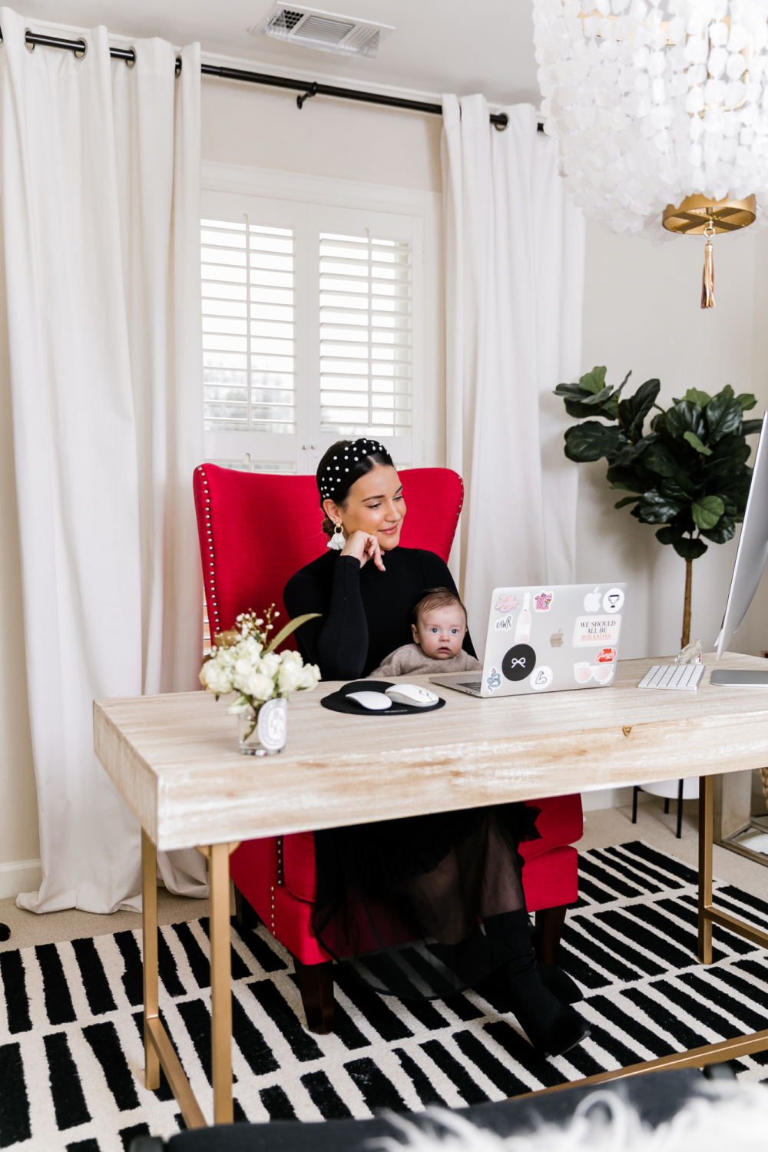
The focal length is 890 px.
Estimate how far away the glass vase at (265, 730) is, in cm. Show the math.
Edges: (272, 698), (272, 754)
Real span ≈ 7.8 cm
Span in the image = 754 − 698 = 56 px
Depth = focal length × real span / span in the image = 890 × 7.8 / 56 = 124.0 cm
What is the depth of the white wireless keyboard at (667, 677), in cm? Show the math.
Edges: (643, 677), (701, 677)
Real span ≈ 11.9 cm
Span in the image = 701 − 643 = 58 px
Depth = focal length × real span / span in the image = 890 × 11.9 / 58 = 182.6 cm
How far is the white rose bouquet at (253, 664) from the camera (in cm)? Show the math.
Edges: (215, 694), (318, 614)
Real span ≈ 18.2 cm
Span in the image = √((318 − 215)² + (694 − 614)²) = 130 px
Depth = focal length × real span / span in the image = 890 × 18.2 / 130 = 124.6 cm
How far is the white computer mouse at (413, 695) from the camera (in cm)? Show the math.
Edges: (385, 690), (441, 699)
Real span ≈ 9.9 cm
Span in the image = √((441 − 385)² + (699 − 690)²) = 57 px
Depth = focal length × real span / span in the image = 890 × 9.9 / 57 = 154.6 cm
